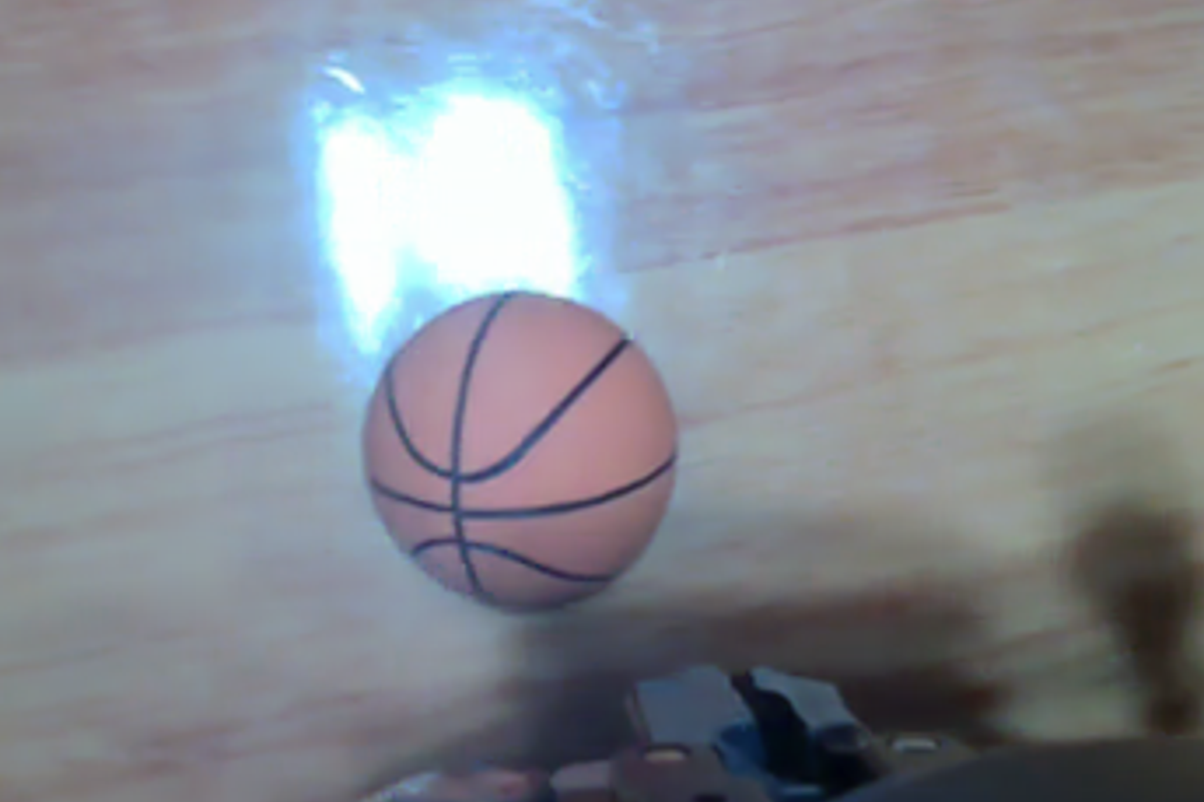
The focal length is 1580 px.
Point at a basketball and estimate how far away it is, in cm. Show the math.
Location: (519, 436)
Opposite edges: (413, 560), (633, 339)
Size in pixels = √((633 - 413)² + (560 - 339)²) = 312 px
Real size ≈ 5.7 cm
Distance from the camera = focal length · real size / size in pixels = 1580 · 5.7 / 312 = 28.9 cm
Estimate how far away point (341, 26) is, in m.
0.339
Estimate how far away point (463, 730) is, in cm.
33.4
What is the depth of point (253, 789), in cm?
33.5
